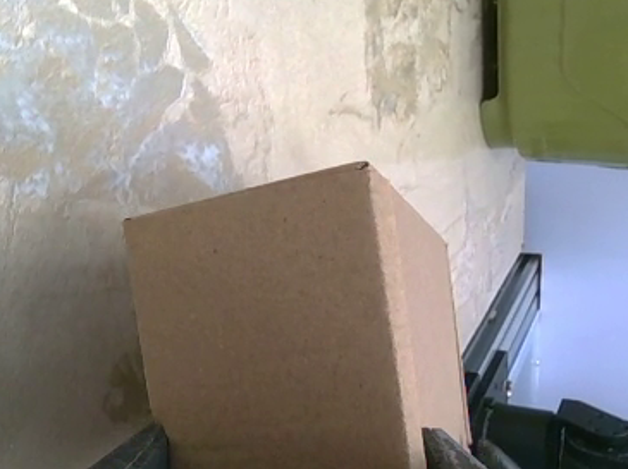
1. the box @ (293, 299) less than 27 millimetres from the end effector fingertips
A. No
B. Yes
A. No
